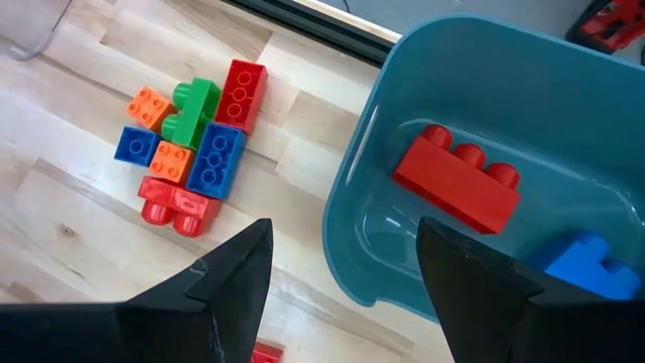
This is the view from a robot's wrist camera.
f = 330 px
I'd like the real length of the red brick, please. 9.7 centimeters.
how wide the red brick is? 5.9 centimeters.
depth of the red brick 26.4 centimeters.
